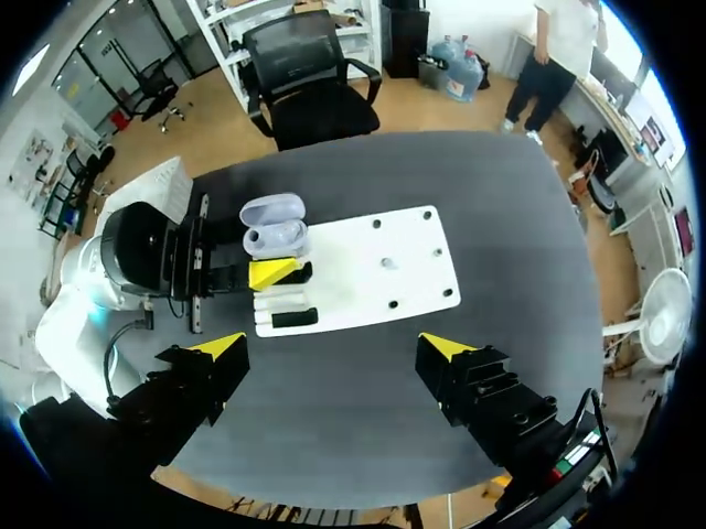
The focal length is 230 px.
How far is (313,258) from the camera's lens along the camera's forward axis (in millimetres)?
344

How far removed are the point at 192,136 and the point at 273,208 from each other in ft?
7.684

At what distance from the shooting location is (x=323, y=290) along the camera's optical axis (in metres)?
0.327

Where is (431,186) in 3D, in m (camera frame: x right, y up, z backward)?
(0.157, 0.120, -0.366)

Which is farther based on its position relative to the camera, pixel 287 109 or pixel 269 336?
pixel 287 109

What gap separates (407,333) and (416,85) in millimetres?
2072

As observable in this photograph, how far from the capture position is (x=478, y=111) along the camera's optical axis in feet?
4.487

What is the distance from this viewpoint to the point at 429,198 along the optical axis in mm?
359

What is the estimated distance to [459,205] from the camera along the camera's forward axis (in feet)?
1.143

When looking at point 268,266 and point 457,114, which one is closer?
point 268,266

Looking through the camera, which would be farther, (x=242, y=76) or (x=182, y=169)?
(x=242, y=76)

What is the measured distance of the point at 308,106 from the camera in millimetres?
961

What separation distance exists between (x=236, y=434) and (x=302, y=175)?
469 mm

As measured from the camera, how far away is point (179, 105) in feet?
6.675

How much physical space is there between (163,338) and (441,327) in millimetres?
487

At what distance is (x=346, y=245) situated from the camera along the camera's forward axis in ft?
1.128

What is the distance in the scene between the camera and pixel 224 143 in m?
1.561

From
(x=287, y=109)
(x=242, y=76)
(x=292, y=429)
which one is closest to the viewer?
(x=292, y=429)

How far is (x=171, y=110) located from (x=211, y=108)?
2.100 feet

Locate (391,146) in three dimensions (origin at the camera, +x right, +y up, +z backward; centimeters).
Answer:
(9.7, 21.2, -40.3)

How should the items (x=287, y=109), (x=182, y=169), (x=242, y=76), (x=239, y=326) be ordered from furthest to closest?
1. (x=242, y=76)
2. (x=287, y=109)
3. (x=182, y=169)
4. (x=239, y=326)

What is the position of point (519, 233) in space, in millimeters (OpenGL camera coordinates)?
(312, 42, -320)

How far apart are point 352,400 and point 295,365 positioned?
0.314 ft
